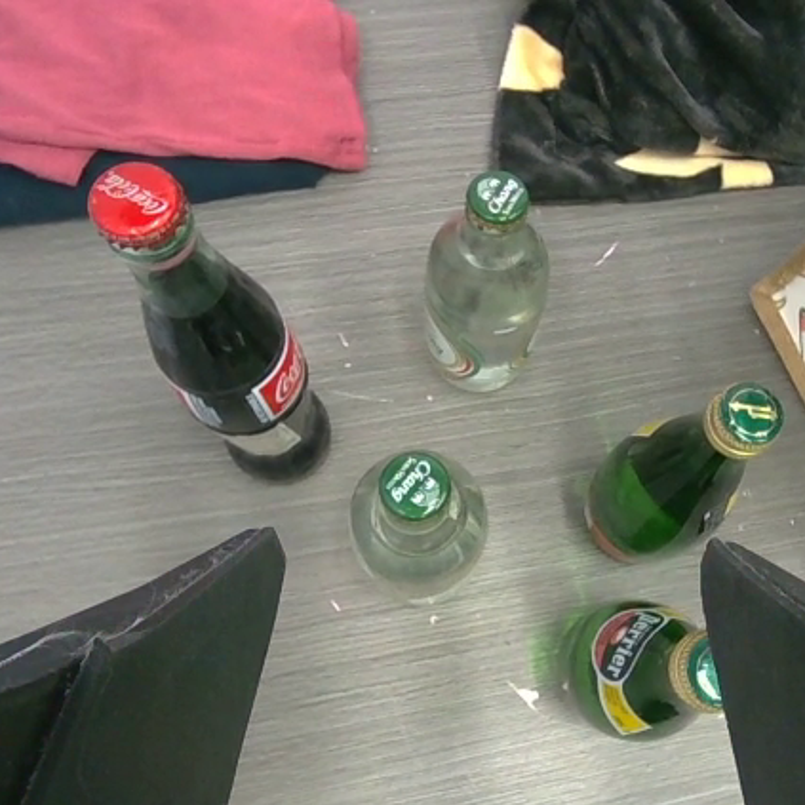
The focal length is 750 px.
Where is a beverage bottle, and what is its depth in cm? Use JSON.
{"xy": [227, 353], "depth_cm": 28.8}
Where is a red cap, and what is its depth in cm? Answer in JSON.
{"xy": [134, 204], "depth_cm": 21.9}
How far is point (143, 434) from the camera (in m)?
0.450
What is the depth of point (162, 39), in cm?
47.9
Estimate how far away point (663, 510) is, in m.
0.350
